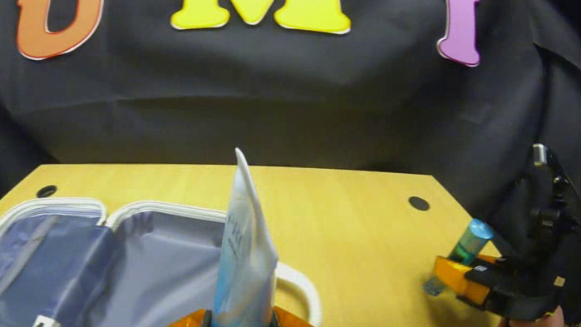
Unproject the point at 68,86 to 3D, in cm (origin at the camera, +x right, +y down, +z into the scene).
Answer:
(-47.9, -22.4, 41.6)

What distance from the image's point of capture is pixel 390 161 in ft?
2.05

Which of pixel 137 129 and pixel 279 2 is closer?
pixel 279 2

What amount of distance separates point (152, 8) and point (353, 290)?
0.66 metres

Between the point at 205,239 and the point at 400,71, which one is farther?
the point at 400,71

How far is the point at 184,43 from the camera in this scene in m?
0.44

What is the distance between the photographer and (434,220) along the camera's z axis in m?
0.48

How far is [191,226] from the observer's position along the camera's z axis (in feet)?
1.10

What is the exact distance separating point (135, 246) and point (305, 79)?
454 mm

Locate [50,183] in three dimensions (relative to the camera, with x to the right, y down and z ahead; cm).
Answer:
(-54.1, 2.9, 41.6)

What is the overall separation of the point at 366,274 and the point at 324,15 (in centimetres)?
52.4

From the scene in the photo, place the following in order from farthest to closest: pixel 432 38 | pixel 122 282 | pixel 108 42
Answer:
pixel 432 38, pixel 108 42, pixel 122 282

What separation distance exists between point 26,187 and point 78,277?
1.468 feet

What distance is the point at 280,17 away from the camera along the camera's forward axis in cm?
44.1

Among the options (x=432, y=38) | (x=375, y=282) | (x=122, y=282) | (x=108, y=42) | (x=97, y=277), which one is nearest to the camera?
(x=97, y=277)

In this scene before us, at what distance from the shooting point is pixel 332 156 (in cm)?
60.2

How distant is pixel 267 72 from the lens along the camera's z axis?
490 millimetres

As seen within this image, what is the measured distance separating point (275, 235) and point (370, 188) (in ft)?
0.87

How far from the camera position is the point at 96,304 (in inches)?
7.61

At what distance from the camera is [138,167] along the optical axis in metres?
0.53

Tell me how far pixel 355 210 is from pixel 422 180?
10.63 inches

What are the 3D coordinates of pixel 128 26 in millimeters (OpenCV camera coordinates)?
(-304, -337, 395)

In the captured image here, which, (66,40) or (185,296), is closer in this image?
(185,296)
